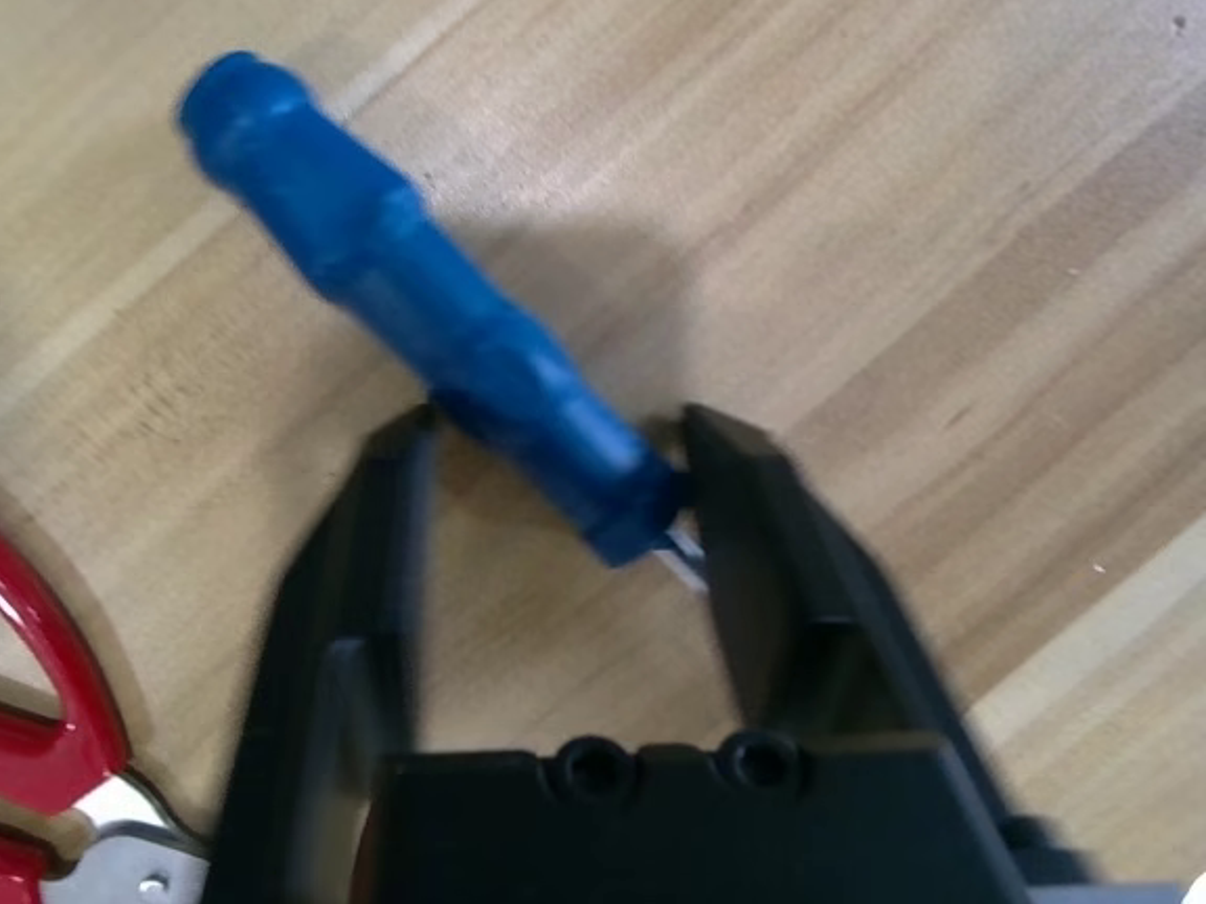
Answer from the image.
Question: Report the longest visible dimension of the blue-handled screwdriver.
(A) 5 cm
(B) 11 cm
Answer: (B) 11 cm

Question: Which is at less depth: the red-handled scissors or the blue-handled screwdriver?
(A) the blue-handled screwdriver
(B) the red-handled scissors
Answer: (A) the blue-handled screwdriver

Question: the blue-handled screwdriver broader than 4 cm
(A) No
(B) Yes
Answer: (A) No

